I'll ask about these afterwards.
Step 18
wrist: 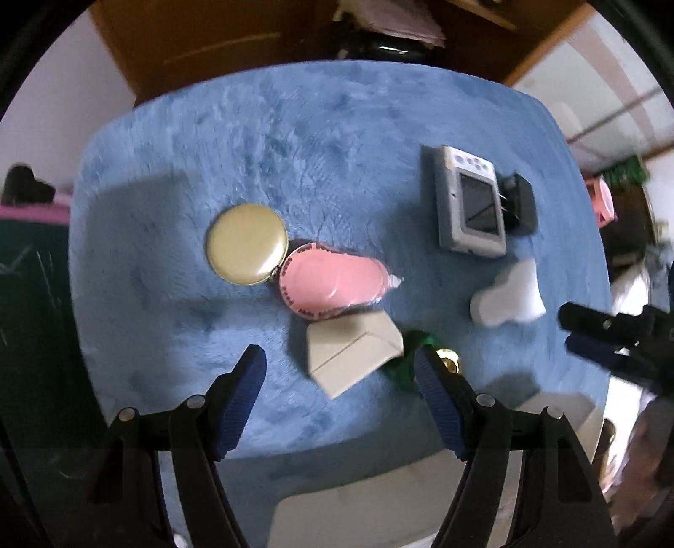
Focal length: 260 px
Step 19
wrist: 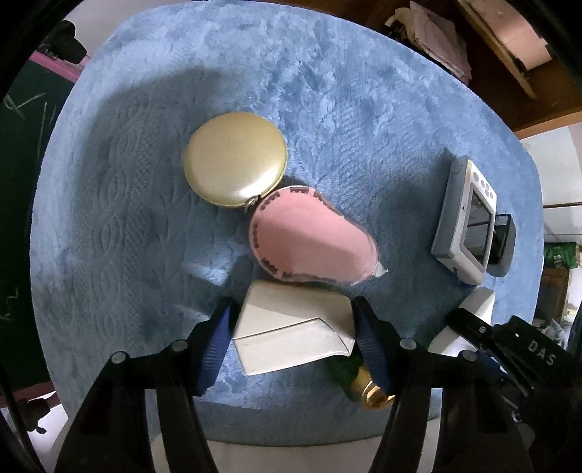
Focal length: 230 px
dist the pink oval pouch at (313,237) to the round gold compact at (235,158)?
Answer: Measured in 3D, the distance from the pink oval pouch at (313,237) to the round gold compact at (235,158) is 0.053 meters.
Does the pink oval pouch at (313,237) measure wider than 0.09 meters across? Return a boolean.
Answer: False
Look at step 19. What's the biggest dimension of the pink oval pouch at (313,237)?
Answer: Taking its longest dimension, the pink oval pouch at (313,237) measures about 0.063 meters.
